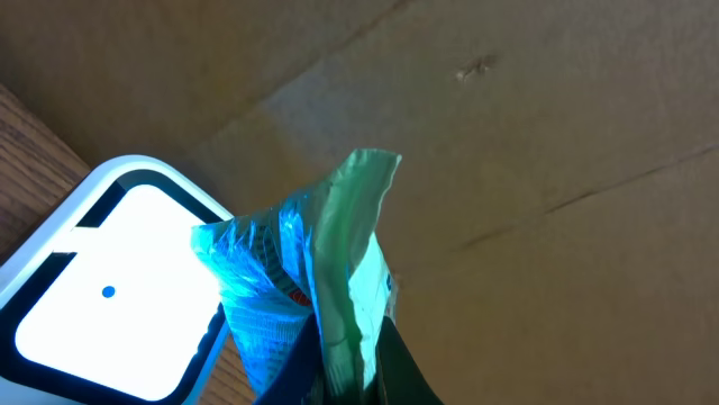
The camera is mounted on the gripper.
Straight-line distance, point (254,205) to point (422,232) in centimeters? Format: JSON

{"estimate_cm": 10.9}

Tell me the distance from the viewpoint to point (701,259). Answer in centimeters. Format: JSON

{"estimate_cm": 21.9}

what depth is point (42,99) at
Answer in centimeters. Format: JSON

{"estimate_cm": 21.0}

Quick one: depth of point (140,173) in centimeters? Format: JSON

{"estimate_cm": 14.9}

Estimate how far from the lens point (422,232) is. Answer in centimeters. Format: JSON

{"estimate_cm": 23.0}

